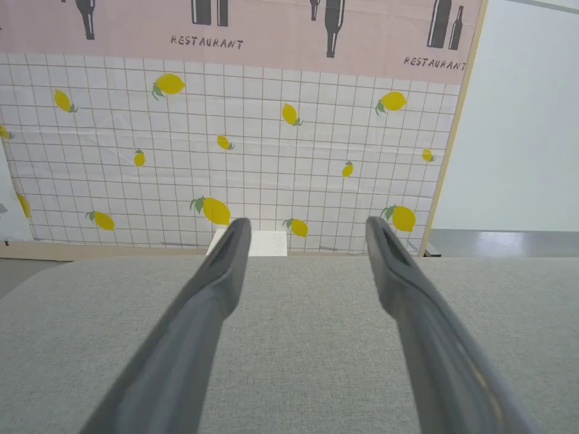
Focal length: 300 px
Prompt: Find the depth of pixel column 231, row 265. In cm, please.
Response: 9.0 cm

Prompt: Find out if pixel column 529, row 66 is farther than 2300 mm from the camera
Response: No

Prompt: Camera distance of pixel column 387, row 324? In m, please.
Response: 0.302 m

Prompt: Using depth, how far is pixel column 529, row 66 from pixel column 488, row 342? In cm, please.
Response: 107.8 cm

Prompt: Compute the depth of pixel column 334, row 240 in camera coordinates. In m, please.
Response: 0.967 m

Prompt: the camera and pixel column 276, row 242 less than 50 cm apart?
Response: No

